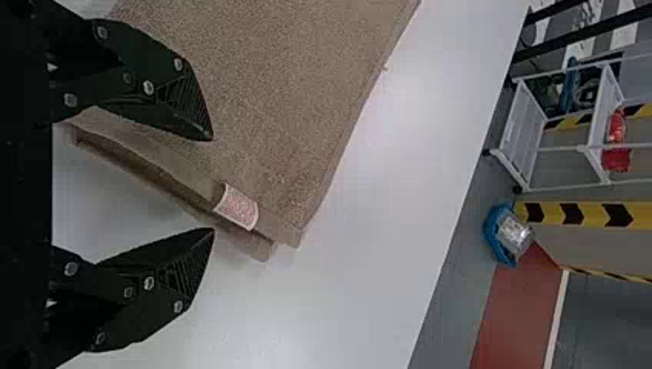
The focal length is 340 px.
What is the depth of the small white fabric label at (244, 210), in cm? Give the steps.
Physical size ≈ 2.4 cm
Endpoints: (222, 199), (258, 217)
Apparent size = √((258 − 222)² + (217 − 199)²) = 40 px
Distance from the camera = focal length × physical size ÷ apparent size = 340 × 2.4 ÷ 40 = 20.4 cm
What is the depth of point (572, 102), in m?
2.138
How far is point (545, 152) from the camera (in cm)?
205.0
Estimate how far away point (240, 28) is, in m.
0.231
